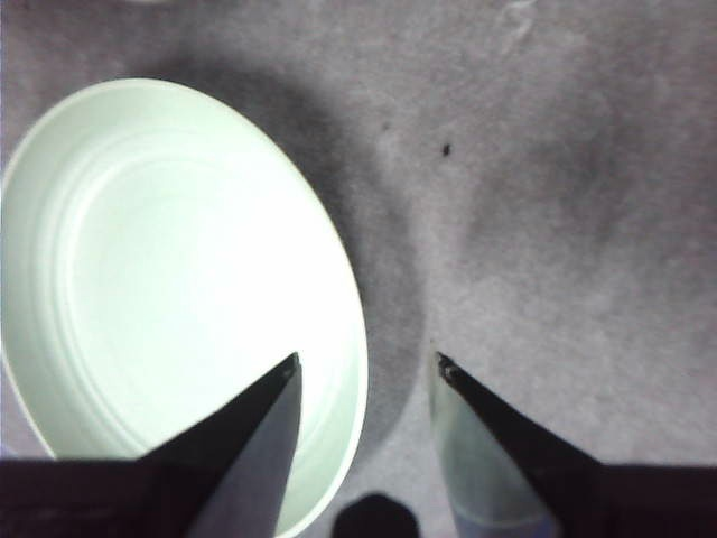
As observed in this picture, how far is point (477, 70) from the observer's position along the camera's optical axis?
167 mm

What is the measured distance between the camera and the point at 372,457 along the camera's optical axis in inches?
8.26

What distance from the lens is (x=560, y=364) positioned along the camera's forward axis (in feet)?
0.571

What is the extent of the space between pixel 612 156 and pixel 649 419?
87 mm

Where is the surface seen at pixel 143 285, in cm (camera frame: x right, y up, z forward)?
(-9.9, -0.8, 22.4)

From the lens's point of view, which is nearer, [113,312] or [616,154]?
[616,154]

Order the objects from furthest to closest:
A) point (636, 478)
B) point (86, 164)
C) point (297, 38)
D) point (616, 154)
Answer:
1. point (86, 164)
2. point (297, 38)
3. point (616, 154)
4. point (636, 478)

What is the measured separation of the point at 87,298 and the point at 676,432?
243mm

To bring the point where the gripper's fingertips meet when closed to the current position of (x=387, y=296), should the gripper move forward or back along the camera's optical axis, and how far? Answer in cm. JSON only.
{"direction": "forward", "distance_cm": 6.9}

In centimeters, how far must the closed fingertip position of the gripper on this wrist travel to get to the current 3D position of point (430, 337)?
7.0

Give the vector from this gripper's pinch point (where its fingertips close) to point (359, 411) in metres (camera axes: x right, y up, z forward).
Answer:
(-0.004, -0.020, 0.052)

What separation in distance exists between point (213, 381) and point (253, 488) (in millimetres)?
142

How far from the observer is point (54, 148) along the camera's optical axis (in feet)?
0.663

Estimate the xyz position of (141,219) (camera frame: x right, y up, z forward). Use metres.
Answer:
(-0.097, 0.021, 0.217)

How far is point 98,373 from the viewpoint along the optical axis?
0.813ft

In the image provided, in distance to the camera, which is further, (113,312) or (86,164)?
(113,312)

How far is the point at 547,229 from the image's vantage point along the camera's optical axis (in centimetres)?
16.8

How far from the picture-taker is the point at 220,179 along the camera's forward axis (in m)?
0.196

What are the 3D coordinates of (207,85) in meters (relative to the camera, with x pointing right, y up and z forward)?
(-0.065, 0.074, 0.207)

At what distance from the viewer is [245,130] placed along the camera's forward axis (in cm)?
17.8

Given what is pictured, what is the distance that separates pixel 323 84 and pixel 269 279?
0.076 m

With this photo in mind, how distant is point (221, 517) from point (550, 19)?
16.1cm

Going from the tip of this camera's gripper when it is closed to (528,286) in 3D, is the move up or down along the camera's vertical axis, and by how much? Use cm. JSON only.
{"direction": "up", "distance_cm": 2.3}

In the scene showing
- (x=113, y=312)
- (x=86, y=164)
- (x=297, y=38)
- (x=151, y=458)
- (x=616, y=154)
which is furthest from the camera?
(x=113, y=312)

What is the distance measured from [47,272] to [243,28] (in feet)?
0.455

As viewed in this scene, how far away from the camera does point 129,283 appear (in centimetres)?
22.7
